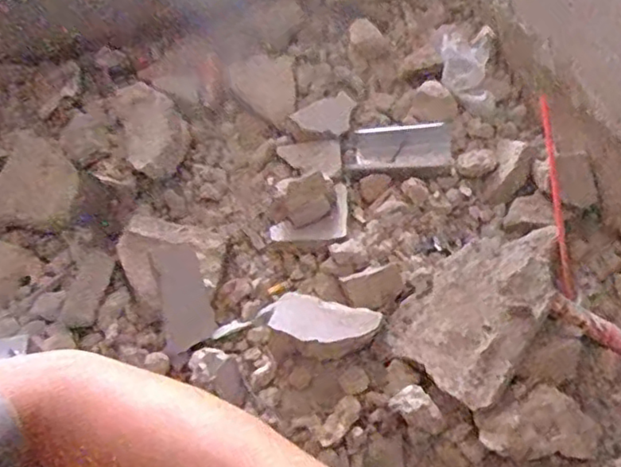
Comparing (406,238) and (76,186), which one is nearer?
(406,238)

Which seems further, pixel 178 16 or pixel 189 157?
pixel 178 16

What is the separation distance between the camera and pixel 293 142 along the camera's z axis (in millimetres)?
933

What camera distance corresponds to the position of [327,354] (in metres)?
0.71

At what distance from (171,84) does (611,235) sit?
72.4cm

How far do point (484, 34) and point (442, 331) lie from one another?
456 millimetres

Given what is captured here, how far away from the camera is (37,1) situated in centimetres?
95.6

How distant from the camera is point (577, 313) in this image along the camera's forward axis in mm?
676

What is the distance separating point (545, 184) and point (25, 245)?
0.69 m

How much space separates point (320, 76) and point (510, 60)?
30.6 centimetres

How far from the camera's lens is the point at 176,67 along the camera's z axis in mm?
1049

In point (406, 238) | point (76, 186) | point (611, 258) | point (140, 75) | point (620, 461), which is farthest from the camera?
point (140, 75)

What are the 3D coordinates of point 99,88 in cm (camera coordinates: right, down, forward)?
(-33.6, -23.2, 102.4)

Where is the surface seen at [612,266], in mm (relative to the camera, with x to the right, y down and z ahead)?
(357, 40, 715)

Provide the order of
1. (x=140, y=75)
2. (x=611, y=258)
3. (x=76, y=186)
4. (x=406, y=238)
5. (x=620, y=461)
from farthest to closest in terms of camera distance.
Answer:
(x=140, y=75) > (x=76, y=186) > (x=406, y=238) > (x=611, y=258) > (x=620, y=461)

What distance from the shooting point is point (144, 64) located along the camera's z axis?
1.03 metres

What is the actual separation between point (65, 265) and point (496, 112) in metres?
0.63

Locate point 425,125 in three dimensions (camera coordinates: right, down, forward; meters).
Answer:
(0.167, -0.157, 0.892)

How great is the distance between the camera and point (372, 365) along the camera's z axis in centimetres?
70.1

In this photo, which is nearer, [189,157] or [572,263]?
[572,263]

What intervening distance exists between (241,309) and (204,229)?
0.14 meters

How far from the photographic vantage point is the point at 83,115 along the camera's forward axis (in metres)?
1.01

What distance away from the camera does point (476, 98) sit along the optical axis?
2.931 feet
